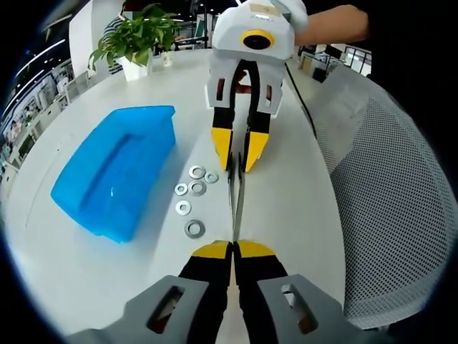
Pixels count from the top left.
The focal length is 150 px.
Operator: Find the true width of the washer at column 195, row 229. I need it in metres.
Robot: 0.019 metres
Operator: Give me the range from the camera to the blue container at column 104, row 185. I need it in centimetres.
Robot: 14.4 centimetres
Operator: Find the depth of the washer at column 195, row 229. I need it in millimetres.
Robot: 130 millimetres
